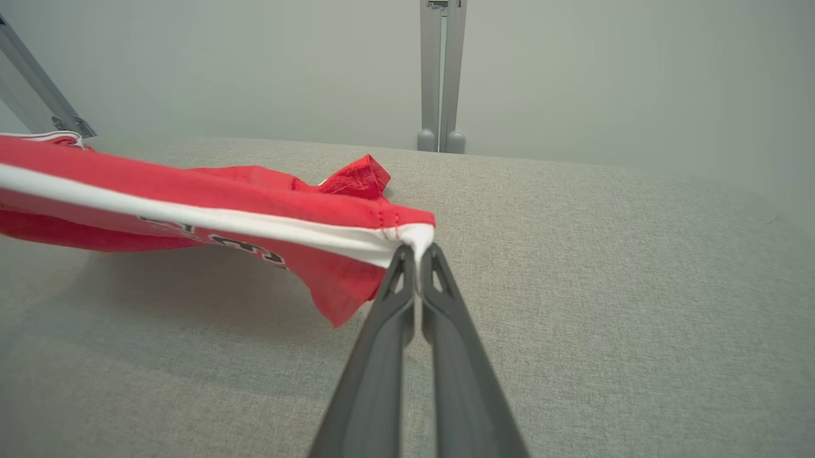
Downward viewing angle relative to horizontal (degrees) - 48 deg
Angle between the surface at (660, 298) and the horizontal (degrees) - 0 deg
